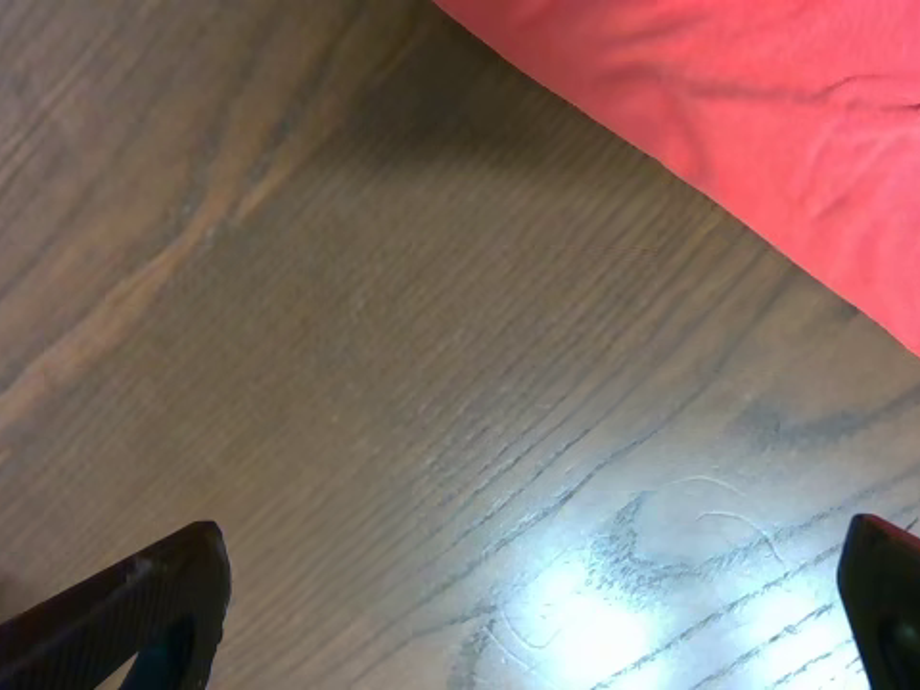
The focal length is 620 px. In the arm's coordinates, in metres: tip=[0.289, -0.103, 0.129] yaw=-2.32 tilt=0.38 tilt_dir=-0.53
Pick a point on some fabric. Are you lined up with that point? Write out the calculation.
Fabric: at (911, 133)
Where the gripper would land: (563, 414)
Offset right in the picture ≈ 0.119 m
Offset up in the picture ≈ 0.100 m
Picture right, in the arm's axes = (cos(yaw), sin(yaw)) = (cos(-2.32), sin(-2.32)) = (-0.681, -0.732)
Picture up, in the arm's axes = (-sin(yaw), cos(yaw)) = (0.732, -0.681)
Move = offset right × picture right + offset up × picture up = 0.119 × (-0.681, -0.732) + 0.100 × (0.732, -0.681) = (-0.008, -0.155) m
New position = tip + move = (0.289, -0.103) + (-0.008, -0.155) = (0.281, -0.258) m
Length of the move = √((-0.008)² + (-0.155)²) = 0.155 m
Lined up (within 0.02 m)? 0.155 ≥ 0.02, so no
